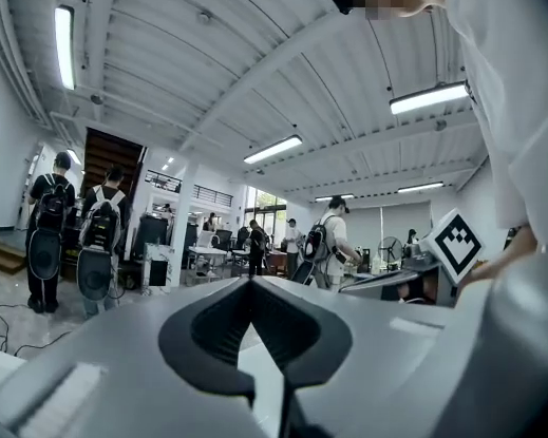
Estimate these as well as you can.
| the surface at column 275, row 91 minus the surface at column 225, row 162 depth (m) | -2.00 |
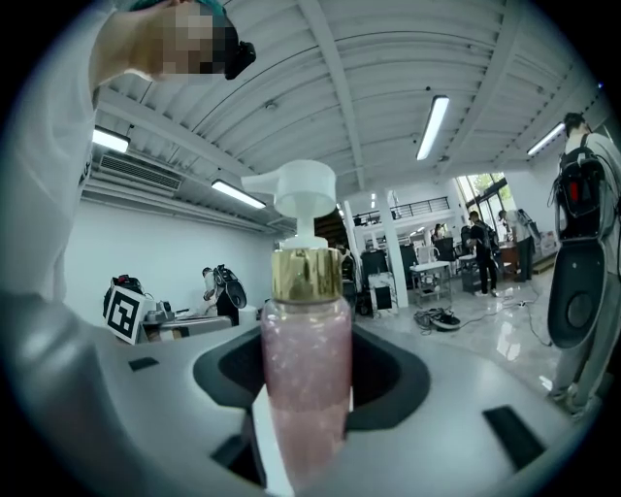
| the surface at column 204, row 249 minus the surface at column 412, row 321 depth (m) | 0.80 |
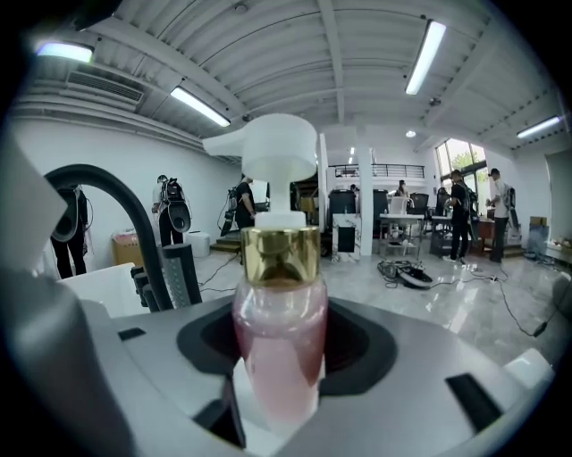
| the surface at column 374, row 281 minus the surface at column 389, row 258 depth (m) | -0.66 |
